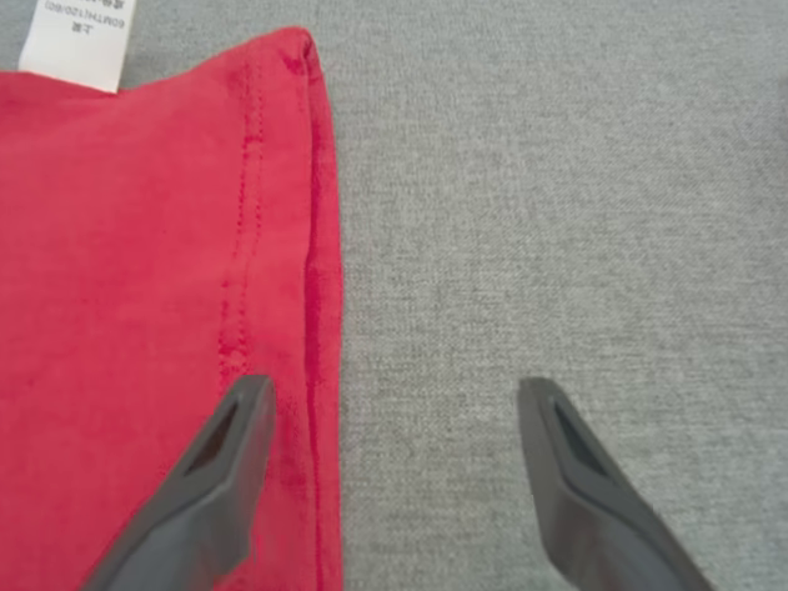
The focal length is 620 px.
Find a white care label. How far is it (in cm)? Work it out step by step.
Location: (76, 43)
Edge pixels: (34, 17), (126, 39)
Size in the image = √((126 - 34)² + (39 - 17)²) = 95 px
Actual size ≈ 2.5 cm
Depth = focal length · actual size / size in the image = 620 · 2.5 / 95 = 16.3 cm
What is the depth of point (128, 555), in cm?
7.1
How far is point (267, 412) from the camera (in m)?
0.10
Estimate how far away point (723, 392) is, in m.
0.12
